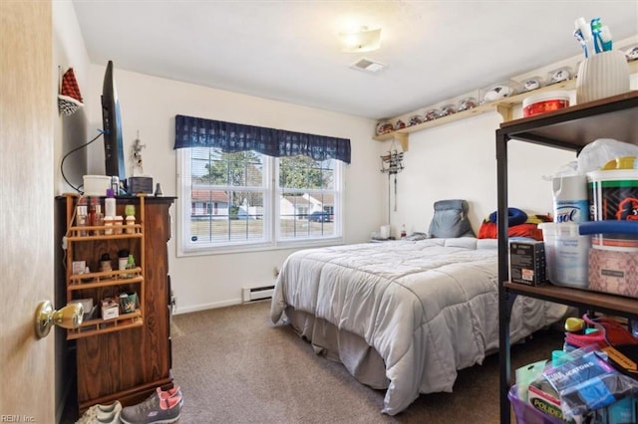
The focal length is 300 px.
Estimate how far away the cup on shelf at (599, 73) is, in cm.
72.6
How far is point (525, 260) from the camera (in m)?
0.818
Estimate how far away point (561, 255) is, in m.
0.776
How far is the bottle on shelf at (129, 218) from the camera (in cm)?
166.2
